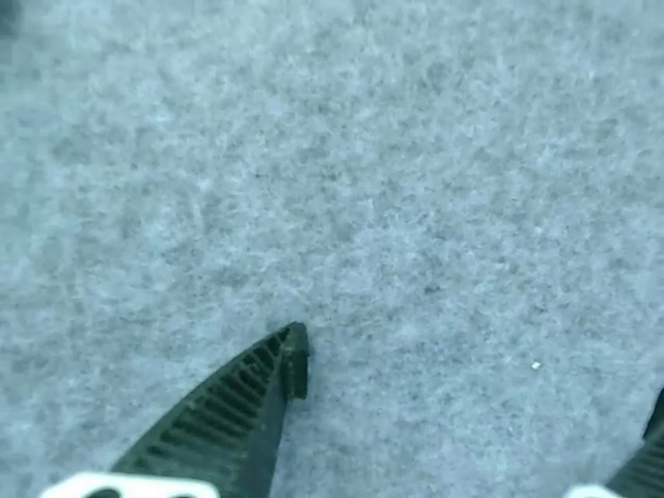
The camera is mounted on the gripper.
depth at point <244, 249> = 118 millimeters
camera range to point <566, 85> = 122 millimeters
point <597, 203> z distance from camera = 122 millimeters
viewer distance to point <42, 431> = 115 millimeters
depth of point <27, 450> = 115 millimeters
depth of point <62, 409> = 115 millimeters
